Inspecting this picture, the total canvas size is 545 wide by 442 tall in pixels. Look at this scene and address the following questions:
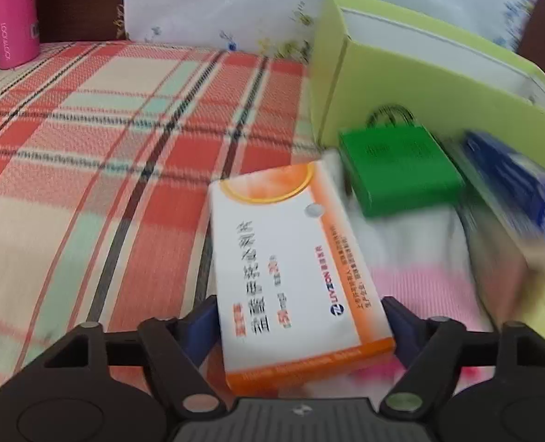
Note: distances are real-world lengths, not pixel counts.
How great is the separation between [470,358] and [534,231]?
0.295ft

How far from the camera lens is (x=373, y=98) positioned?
0.212 meters

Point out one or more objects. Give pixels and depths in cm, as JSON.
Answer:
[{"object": "white-and-orange medicine box", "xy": [293, 267], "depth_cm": 13.8}, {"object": "dark green box", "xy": [398, 175], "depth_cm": 18.0}, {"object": "pink-and-white cloth", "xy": [423, 290], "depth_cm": 15.6}, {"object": "open light-green box", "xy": [446, 91], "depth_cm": 19.8}]

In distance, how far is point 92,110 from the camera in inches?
9.67

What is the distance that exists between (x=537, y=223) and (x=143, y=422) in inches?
7.13

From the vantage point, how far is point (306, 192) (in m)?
0.172

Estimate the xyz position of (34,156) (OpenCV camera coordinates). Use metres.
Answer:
(-0.174, -0.046, 0.204)

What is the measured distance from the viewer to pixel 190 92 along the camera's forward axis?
0.906ft

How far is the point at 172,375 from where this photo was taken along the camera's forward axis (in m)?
0.070

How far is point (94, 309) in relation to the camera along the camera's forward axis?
0.489 feet

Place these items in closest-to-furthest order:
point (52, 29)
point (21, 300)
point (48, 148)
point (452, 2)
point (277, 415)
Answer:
point (277, 415), point (21, 300), point (48, 148), point (452, 2), point (52, 29)

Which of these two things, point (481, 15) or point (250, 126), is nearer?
point (250, 126)

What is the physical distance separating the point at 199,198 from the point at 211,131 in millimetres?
66

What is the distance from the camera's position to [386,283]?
0.524 ft

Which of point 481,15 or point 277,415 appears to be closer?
point 277,415

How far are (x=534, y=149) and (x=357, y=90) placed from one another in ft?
0.545

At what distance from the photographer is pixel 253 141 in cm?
24.5

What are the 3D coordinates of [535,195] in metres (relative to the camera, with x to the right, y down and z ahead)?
(0.134, -0.013, 0.138)
